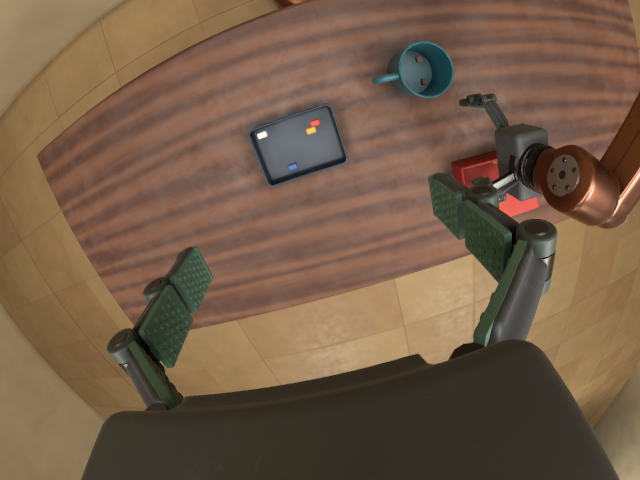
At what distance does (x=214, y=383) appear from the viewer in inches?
84.92

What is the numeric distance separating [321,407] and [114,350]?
102 mm

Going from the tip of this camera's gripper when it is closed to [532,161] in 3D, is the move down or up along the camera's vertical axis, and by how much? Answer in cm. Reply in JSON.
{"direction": "up", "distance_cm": 8.9}

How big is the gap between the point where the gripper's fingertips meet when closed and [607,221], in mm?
345

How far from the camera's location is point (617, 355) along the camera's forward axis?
247.5cm

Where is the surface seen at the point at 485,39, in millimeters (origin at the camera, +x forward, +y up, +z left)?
(428, 380, -313)

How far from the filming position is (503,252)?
96 mm

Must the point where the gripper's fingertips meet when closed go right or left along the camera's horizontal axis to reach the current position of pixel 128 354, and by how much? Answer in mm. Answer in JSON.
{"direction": "left", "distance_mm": 70}

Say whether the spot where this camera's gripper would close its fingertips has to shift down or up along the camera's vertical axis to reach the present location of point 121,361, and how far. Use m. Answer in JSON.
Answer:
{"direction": "down", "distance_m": 0.056}

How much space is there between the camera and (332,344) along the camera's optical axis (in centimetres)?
193.9

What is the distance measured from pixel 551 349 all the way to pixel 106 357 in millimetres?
4067

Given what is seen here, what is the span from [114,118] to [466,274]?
185.1 centimetres

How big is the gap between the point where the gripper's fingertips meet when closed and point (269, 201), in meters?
0.424

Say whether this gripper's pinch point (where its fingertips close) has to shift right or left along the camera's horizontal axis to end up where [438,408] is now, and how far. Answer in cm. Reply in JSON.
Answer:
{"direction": "right", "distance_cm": 2.0}

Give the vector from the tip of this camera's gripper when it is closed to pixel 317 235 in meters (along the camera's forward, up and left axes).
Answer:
(0.443, 0.003, 0.001)

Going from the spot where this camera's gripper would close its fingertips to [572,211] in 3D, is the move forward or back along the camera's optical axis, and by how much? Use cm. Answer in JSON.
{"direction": "forward", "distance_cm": 6.4}

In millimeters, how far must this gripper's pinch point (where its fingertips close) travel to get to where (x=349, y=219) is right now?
434

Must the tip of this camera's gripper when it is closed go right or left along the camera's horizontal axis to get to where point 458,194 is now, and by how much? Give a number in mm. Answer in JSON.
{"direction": "right", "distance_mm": 67}

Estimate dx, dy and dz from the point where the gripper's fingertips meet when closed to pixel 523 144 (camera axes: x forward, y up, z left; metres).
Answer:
(0.139, 0.114, -0.259)

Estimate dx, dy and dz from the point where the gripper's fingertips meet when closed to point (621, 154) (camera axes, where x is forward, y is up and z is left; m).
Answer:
(0.045, 0.092, -0.349)
